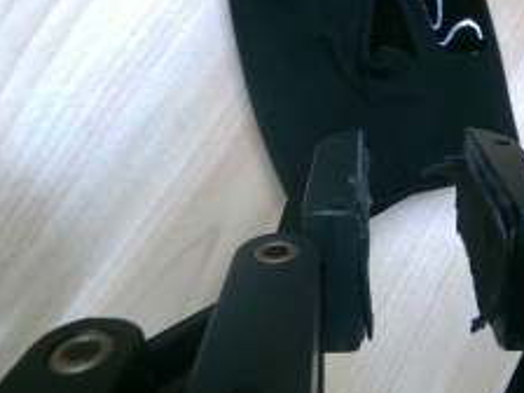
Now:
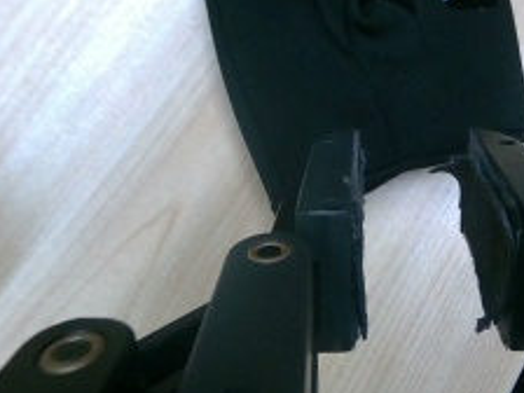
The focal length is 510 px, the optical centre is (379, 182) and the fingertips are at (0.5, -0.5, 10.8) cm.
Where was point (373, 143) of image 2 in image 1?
[383, 165]
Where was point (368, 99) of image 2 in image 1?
[379, 132]
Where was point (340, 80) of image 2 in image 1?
[355, 116]
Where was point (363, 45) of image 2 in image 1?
[374, 87]
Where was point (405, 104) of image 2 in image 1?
[410, 136]
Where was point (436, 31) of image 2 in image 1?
[435, 73]
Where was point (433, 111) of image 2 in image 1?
[435, 140]
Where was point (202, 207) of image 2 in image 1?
[239, 228]
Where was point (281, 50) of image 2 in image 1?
[305, 91]
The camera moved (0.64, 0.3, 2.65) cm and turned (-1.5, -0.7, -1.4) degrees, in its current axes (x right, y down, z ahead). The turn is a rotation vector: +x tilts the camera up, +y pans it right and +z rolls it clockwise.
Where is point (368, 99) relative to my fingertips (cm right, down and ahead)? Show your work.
In image 1: (379, 132)
Lens distortion: small
Corrected for the turn = (379, 132) rotated by (1.5, 0.7, 1.4) degrees = (387, 119)
Parallax in y = 119 - 99 = 20 px
Pixels from centre = 119 - 182 = -63 px
Depth = (focal length · move down - pixels from centre · move ahead) / parallax = (510 · 0.3 - (-63) · 2.65) / 20 = (153 - (-166.95)) / 20 = 319.95 / 20 = 16.0 cm
Right of the camera = (x - centre x) · depth / focal length = (368 - 379) · 16.0 / 510 = -0.3 cm
Down from the camera = (y - centre y) · depth / focal length = (99 - 182) · 16.0 / 510 = -2.6 cm
Offset = (right, down, depth) - fingertips = (-0.3, -2.6, 16.0) - (0.5, -0.5, 10.8) = (-0.8, -2.1, 5.2) cm
Would closing now pinch that exact spot? no
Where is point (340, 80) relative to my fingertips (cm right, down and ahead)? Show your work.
In image 1: (355, 116)
Lens distortion: small
Corrected for the turn = (355, 116) rotated by (1.5, 0.7, 1.4) degrees = (363, 102)
Parallax in x = 363 - 340 = 23 px
Pixels from centre = 363 - 379 = -16 px
Depth = (focal length · move right - pixels from centre · move ahead) / parallax = (510 · 0.64 - (-16) · 2.65) / 23 = (326.4 - (-42.4)) / 23 = 368.8 / 23 = 16.0 cm
Right of the camera = (x - centre x) · depth / focal length = (340 - 379) · 16.0 / 510 = -1.2 cm
Down from the camera = (y - centre y) · depth / focal length = (80 - 182) · 16.0 / 510 = -3.2 cm
Offset = (right, down, depth) - fingertips = (-1.2, -3.2, 16.0) - (0.5, -0.5, 10.8) = (-1.7, -2.7, 5.2) cm
Would closing now pinch that exact spot? no
